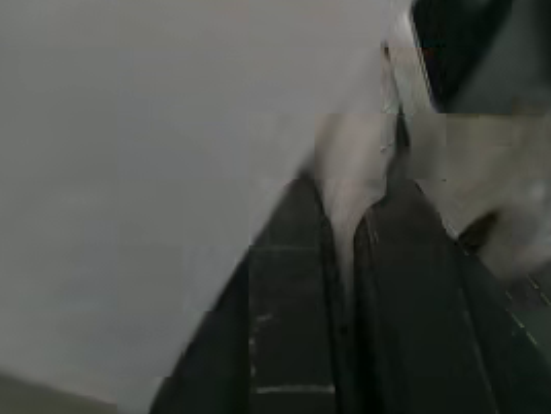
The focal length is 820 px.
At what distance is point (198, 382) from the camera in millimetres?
67

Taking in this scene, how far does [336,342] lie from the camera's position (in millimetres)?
68

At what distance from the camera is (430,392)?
0.209 ft

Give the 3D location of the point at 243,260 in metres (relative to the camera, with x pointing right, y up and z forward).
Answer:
(-0.003, -0.005, 0.073)

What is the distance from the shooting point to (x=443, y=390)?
0.064 meters

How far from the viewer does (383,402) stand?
64 mm

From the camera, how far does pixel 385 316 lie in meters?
0.069

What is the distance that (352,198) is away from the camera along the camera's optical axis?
77mm

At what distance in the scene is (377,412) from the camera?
0.064 m

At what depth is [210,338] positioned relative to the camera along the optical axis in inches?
2.73

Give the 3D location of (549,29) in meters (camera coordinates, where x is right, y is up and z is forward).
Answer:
(0.039, 0.026, 0.116)
